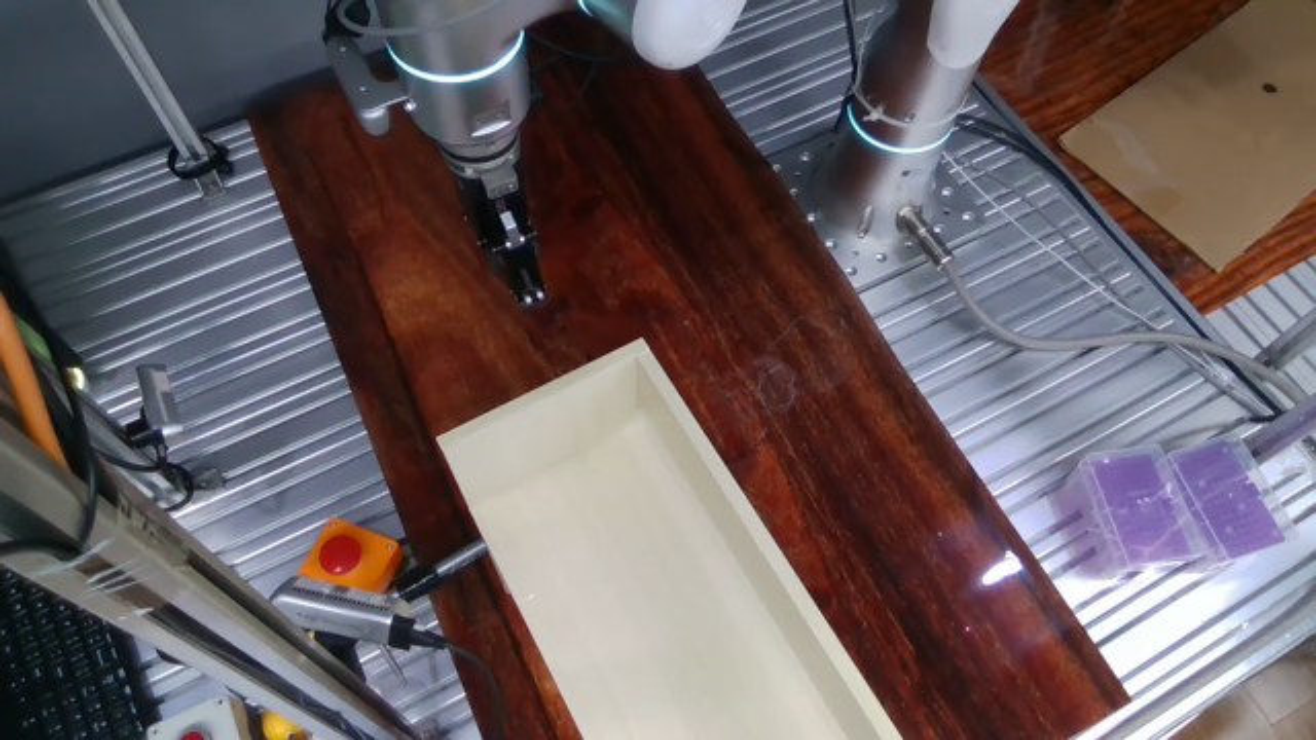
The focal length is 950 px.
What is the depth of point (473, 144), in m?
0.744
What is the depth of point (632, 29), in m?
0.633
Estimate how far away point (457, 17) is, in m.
0.635
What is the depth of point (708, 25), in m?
0.645
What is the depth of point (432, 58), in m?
0.664
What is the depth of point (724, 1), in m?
0.638
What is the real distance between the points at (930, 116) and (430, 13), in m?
0.603
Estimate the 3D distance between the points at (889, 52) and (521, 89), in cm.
44.5
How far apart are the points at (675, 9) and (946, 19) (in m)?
0.399
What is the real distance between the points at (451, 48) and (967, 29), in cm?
52.6
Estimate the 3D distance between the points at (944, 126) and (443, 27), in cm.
62.9
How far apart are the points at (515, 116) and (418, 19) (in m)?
0.126
